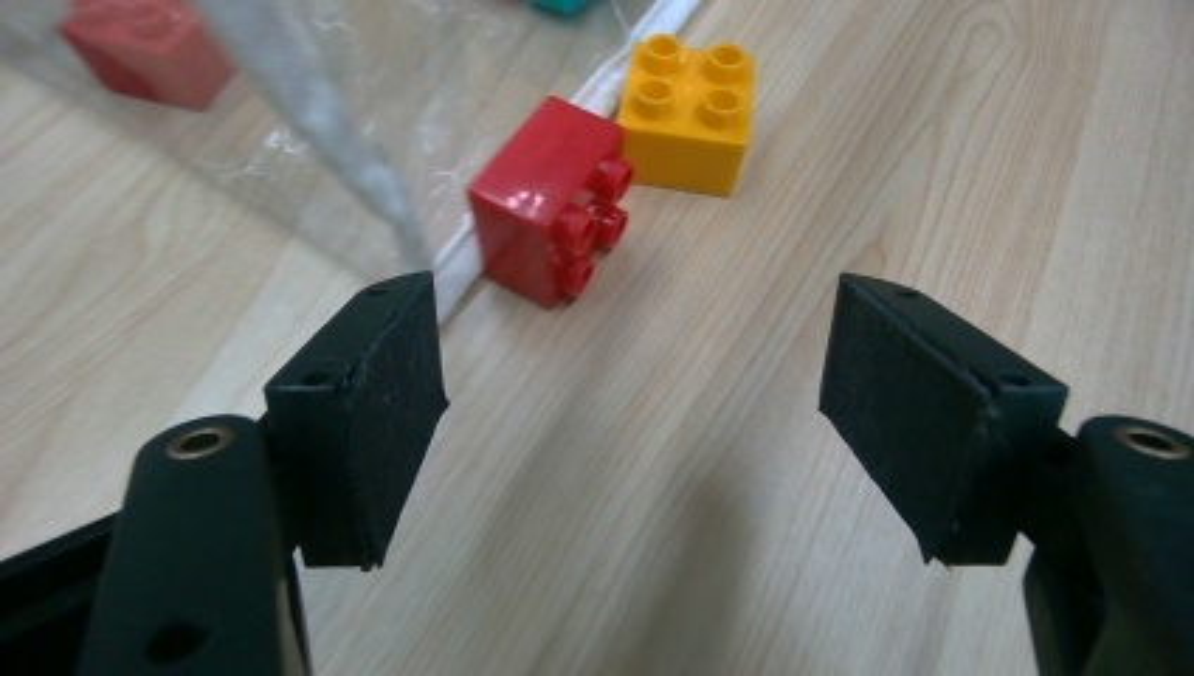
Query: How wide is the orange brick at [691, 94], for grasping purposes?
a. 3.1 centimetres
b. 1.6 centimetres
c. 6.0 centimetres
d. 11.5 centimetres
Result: a.
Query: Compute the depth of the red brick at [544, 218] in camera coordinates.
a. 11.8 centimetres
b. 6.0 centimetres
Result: a.
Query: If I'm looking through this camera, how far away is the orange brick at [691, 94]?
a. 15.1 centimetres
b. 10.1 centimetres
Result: a.
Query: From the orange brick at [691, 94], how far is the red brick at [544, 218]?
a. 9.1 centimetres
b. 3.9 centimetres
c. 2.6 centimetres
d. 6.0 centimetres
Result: d.
